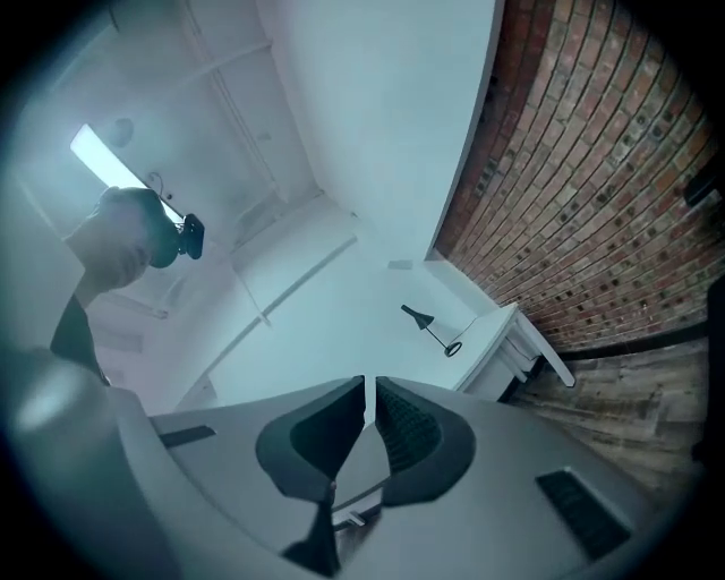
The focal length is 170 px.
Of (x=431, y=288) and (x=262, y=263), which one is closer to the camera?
(x=431, y=288)

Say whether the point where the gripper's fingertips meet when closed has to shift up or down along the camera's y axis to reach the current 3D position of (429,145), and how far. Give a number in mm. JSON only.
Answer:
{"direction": "up", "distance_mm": 714}

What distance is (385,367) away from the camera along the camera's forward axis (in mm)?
1230

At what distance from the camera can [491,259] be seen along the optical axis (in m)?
0.936

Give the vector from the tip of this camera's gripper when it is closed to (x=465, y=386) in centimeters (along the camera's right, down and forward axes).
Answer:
(46.6, 39.5, 57.4)

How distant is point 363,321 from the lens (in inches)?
54.16

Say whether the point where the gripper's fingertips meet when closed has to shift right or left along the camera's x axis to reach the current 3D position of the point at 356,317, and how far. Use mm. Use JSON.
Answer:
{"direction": "left", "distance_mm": 84}

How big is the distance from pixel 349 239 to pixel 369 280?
18.18 inches

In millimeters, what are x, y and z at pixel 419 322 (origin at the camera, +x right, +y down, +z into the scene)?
(360, 212, 1140)

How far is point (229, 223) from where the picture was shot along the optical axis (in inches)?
59.55

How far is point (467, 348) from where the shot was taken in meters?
0.906

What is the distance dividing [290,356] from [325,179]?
177.8 cm

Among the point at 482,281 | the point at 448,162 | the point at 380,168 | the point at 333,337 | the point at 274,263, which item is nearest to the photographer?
the point at 448,162

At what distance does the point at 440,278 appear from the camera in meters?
1.282

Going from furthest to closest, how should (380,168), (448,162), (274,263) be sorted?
(274,263) > (380,168) > (448,162)

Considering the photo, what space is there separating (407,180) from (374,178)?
304 mm

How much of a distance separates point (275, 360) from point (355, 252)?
122.9cm

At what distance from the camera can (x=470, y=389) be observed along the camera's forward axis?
1.088m

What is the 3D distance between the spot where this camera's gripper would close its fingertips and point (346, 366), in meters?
1.279

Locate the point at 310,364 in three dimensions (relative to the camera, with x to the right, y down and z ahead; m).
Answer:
(-0.457, 0.590, 1.291)

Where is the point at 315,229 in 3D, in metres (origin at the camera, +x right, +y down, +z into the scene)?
(-0.545, -0.654, 1.699)

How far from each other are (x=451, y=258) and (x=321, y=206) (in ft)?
4.907

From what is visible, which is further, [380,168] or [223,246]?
[223,246]

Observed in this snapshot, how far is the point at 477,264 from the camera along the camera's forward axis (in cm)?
106.7

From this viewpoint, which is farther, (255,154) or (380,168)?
(255,154)

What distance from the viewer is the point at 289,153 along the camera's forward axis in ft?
4.453

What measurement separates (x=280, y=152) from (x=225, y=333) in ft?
6.129
